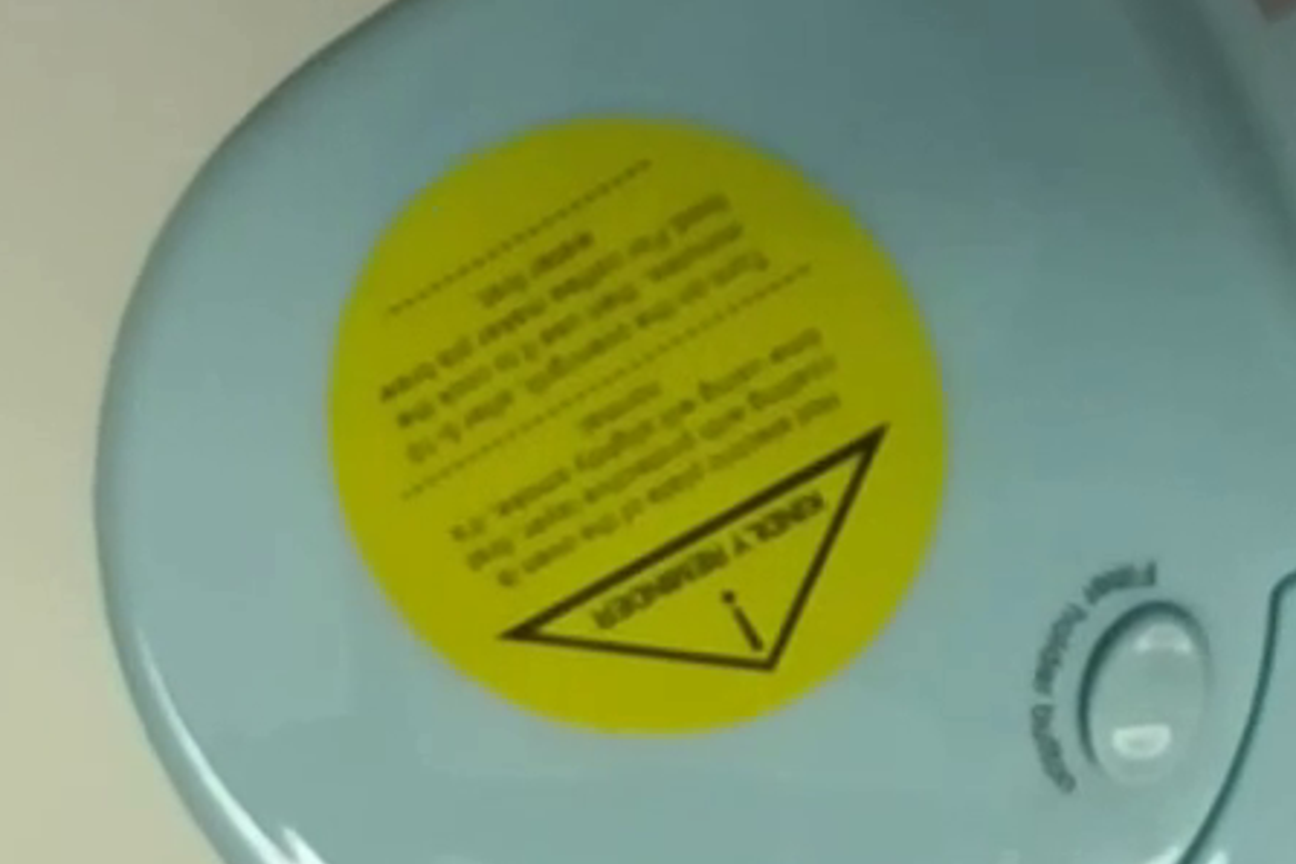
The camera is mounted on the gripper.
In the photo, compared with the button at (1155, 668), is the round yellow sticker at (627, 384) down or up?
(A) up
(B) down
A
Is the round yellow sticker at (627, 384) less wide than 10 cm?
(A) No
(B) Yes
B
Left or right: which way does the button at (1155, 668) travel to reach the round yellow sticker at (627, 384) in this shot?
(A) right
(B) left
B
